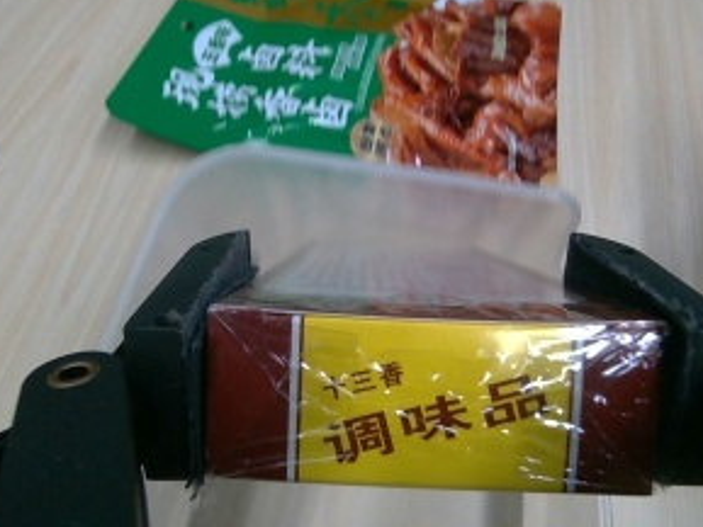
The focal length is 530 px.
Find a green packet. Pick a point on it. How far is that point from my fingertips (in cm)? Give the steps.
Where the fingertips would meet: at (407, 270), depth ~ 11.4 cm
Green packet: at (370, 69), depth ~ 29.3 cm
Ahead = object depth - fingertip depth = 29.3 - 11.4 = 17.9 cm
Right of the fingertips ~ -0.5 cm
Down from the fingertips ~ -10.0 cm
Distance = sqrt(ahead**2 + right**2 + down**2) = sqrt(17.9**2 + (-0.5)**2 + (-10.0)**2) = 20.5 cm
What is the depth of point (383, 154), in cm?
26.5
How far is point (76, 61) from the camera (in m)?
0.302
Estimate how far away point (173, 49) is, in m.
0.291
